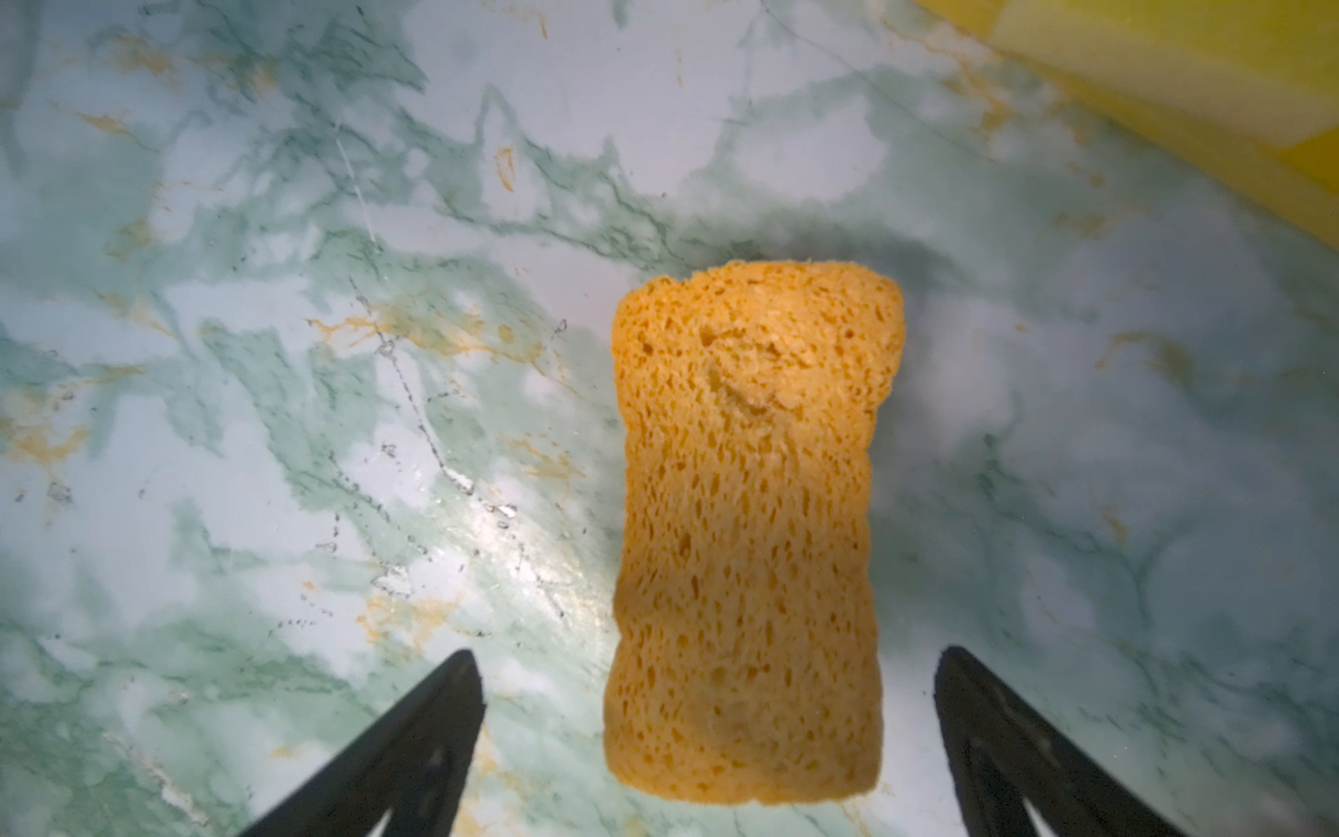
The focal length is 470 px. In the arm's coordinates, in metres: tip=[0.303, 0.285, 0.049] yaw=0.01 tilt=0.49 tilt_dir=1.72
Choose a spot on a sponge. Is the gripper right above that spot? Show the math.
Sponge: pixel (755, 353)
Where the gripper would land: (696, 667)
Error right in the image ≈ 0.013 m
Error up in the image ≈ 0.062 m
Image right, in the arm's axes = (cos(yaw), sin(yaw)) = (cos(0.01), sin(0.01)) = (1.000, 0.010)
Image up, in the arm's axes = (-sin(yaw), cos(yaw)) = (-0.010, 1.000)
Move = error right * image right + error up * image up = 0.013 * (1.000, 0.010) + 0.062 * (-0.010, 1.000) = (0.012, 0.062) m
Target = tip + move = (0.303, 0.285) + (0.012, 0.062) = (0.315, 0.347) m
Length of the move = sqrt(0.012^2 + 0.062^2) = 0.063 m
Lined up (within 0.02 m)? 0.063 >= 0.02, so no
